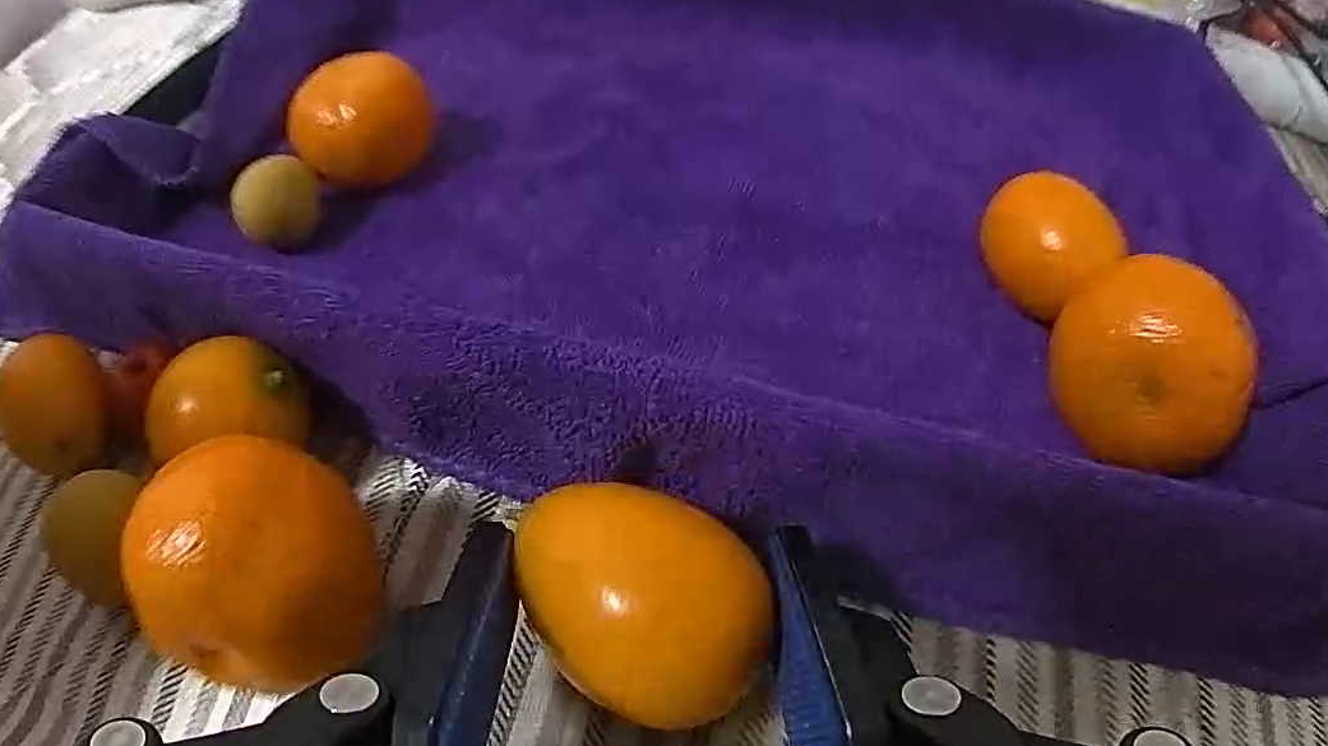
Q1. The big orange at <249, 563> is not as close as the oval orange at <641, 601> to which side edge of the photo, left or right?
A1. Right.

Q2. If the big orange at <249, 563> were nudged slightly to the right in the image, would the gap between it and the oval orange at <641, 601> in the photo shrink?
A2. Yes.

